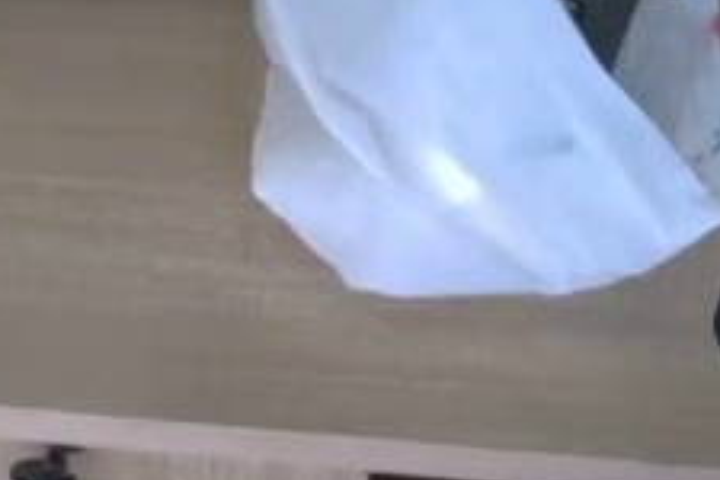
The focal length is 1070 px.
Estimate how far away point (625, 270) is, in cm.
43.9
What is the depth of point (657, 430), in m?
0.434
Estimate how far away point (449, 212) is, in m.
0.437
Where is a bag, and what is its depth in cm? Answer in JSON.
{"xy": [465, 168], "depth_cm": 43.1}
